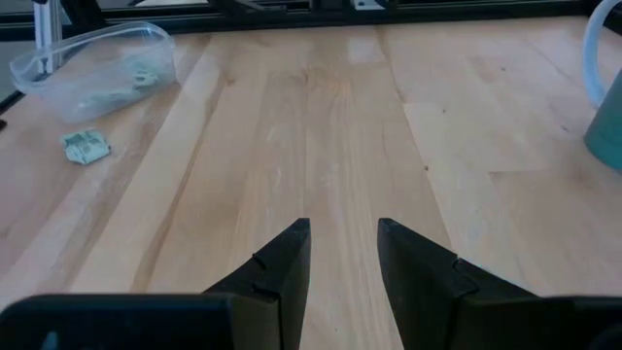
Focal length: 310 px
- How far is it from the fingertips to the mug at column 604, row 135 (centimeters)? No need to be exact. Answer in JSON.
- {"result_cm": 25}
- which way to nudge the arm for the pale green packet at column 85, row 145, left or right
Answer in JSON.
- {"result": "left"}
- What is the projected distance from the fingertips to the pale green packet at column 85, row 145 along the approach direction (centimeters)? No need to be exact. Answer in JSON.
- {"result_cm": 18}
